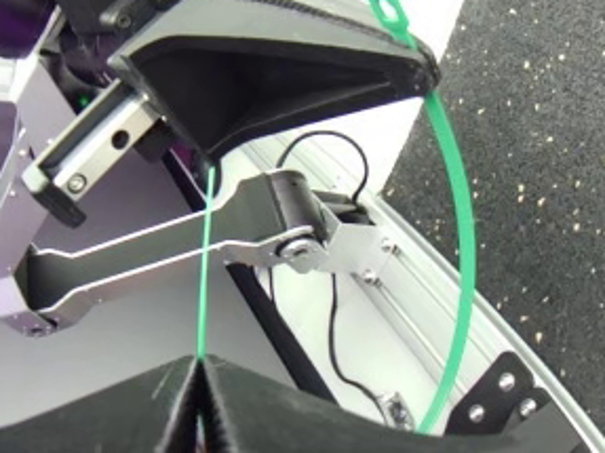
Question: Where along the depth axis is the surface at (561, 277), counting from the camera? Tell me briefly.
Answer: 343 millimetres.

Question: From where the camera stands, is the surface at (161, 83) or the surface at (441, 43) closer? Tell me briefly.
Answer: Looks like the surface at (161, 83).

Question: Give me the depth of the surface at (251, 129). Tell me briefly.
Answer: 146 millimetres, roughly.

Question: Tell me how far it is between the surface at (441, 43) and the surface at (251, 129). Tell me briefly.
Answer: It's about 386 millimetres.

Question: How much distance separates the camera from the surface at (601, 91)? Tell me briefly.
Answer: Approximately 314 millimetres.

Question: By how much does the camera's distance to the surface at (9, 403) exceed its distance to the surface at (574, 264)? Tell me briefly.
Answer: 812 millimetres more distance.

Question: how far away is the surface at (574, 264) from the surface at (561, 277)
Tell me briefly.
Answer: It's about 15 millimetres.

